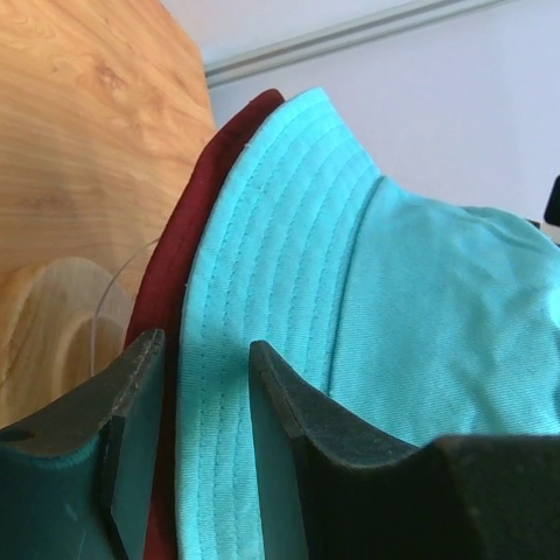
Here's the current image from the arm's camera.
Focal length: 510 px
To push the wooden stand at pixel (44, 338) off the nearer of the photo's left and right edges, which side of it do I poke, left or right?
Right.
Suppose a camera move to centre the wooden stand at pixel (44, 338) is too small. Which side of centre will the wooden stand at pixel (44, 338) still be on, right or left?
Left.
